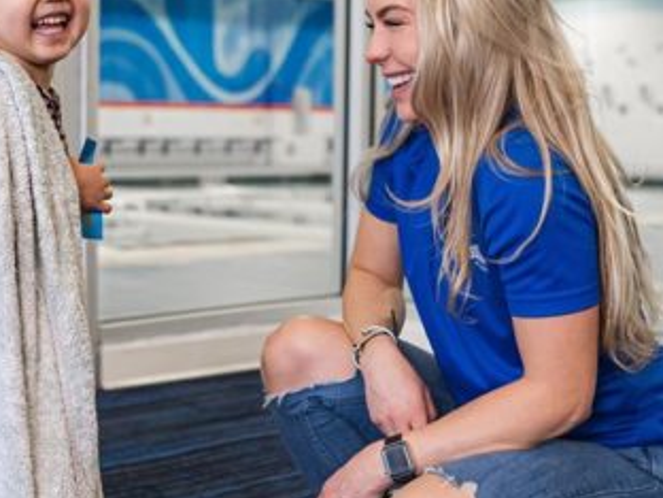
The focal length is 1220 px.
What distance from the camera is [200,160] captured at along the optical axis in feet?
13.8

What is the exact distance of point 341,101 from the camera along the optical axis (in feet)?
13.9

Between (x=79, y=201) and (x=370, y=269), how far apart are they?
0.43 meters

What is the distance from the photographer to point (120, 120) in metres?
3.68

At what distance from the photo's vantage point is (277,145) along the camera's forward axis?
4294 mm

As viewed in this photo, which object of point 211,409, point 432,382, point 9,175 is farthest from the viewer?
point 211,409

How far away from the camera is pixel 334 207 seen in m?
4.27

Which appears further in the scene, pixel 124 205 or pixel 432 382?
pixel 124 205

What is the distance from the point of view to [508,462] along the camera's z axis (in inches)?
51.6

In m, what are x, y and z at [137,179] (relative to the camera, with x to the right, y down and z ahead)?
(-0.63, -0.23, 3.93)

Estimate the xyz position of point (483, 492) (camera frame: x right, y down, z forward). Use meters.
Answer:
(0.16, 0.25, 1.28)

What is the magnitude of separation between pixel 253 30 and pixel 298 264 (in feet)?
2.78

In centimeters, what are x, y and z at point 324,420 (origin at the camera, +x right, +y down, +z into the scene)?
(-1, 22, 155)

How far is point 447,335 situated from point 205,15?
2.67 meters

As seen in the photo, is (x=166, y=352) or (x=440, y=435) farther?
(x=166, y=352)

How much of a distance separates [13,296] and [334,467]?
50 cm

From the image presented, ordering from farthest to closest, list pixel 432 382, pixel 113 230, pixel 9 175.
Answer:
pixel 113 230 → pixel 432 382 → pixel 9 175

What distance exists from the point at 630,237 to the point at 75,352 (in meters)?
0.62

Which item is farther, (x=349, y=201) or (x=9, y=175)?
(x=349, y=201)

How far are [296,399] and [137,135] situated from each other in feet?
7.81

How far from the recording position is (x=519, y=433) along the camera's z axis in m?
1.32

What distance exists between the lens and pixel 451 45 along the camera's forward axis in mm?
1337

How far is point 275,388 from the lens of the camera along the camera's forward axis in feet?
5.27
